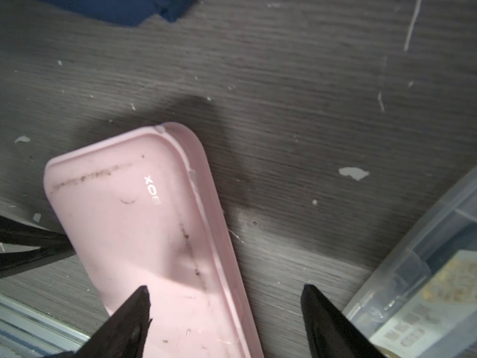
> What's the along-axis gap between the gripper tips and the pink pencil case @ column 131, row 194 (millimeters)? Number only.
23
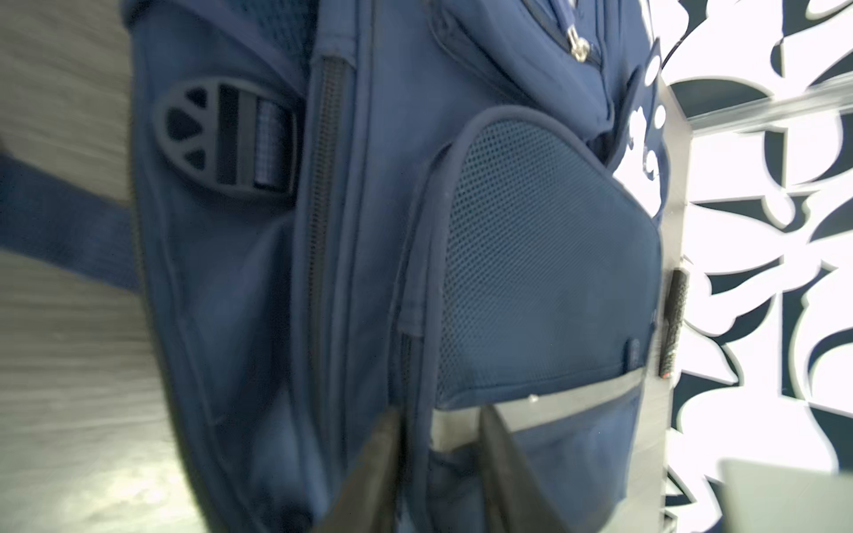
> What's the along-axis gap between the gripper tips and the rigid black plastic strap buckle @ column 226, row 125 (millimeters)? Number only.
39
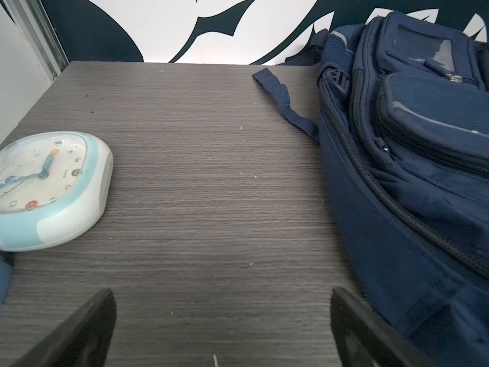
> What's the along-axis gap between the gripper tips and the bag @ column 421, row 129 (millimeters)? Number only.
102
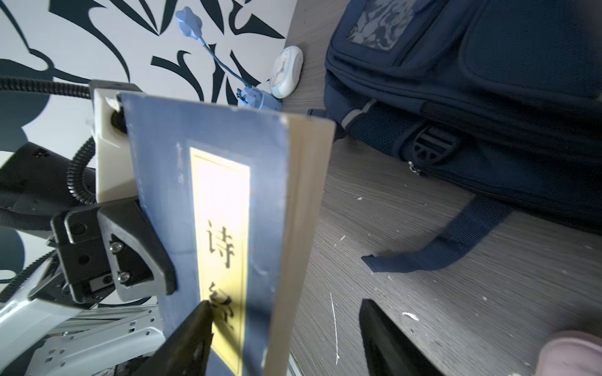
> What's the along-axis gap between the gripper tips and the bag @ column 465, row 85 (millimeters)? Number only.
122
